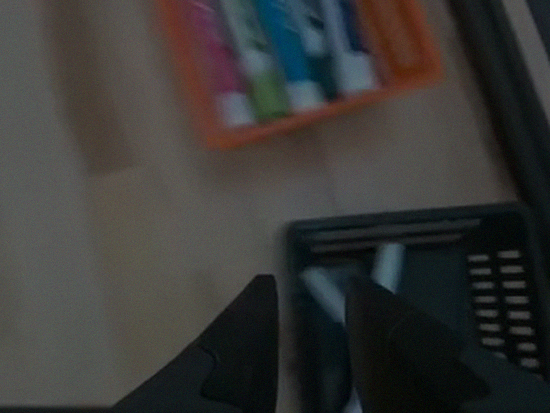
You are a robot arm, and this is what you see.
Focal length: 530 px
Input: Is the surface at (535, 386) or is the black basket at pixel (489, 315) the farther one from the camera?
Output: I'd go with the black basket at pixel (489, 315).
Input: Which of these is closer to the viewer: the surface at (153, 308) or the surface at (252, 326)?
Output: It looks like the surface at (252, 326) is nearer.
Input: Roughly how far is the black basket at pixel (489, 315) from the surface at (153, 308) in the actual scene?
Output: I get 6.6 inches.
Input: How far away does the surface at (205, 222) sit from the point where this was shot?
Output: Around 10.9 inches.
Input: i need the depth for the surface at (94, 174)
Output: About 10.9 inches.
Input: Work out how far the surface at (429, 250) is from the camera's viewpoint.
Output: Its depth is about 10.9 inches.
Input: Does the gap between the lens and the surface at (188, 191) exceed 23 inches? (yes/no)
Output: no
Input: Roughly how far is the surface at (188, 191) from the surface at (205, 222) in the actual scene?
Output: Straight line: 0.7 inches.
